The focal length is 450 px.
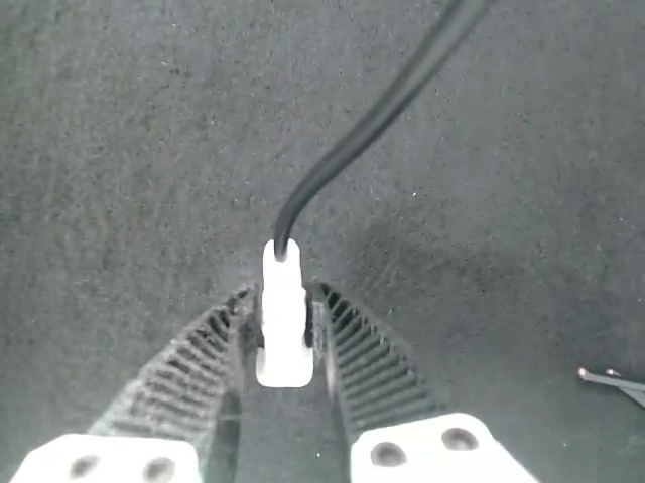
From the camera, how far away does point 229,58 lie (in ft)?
0.548

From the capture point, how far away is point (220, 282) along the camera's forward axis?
166 millimetres

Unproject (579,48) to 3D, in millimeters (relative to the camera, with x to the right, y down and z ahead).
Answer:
(93, -73, 172)

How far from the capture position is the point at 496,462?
0.242 feet

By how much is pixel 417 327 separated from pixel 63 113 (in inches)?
5.92

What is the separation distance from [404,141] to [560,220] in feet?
0.216

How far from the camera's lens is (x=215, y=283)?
0.166m

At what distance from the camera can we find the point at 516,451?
0.169 meters

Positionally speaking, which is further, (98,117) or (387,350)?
(98,117)

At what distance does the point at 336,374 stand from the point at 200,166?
102mm

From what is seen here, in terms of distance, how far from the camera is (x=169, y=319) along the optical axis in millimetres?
165

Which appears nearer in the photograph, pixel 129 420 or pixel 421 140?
pixel 129 420

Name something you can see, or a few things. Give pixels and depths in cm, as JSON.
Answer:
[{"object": "slim white plug", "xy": [282, 332], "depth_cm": 12.3}]

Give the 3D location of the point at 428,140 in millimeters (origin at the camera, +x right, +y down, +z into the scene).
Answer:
(36, -38, 169)

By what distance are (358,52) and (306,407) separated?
0.132 m

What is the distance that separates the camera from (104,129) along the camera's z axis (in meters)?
0.165

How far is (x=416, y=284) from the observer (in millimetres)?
168
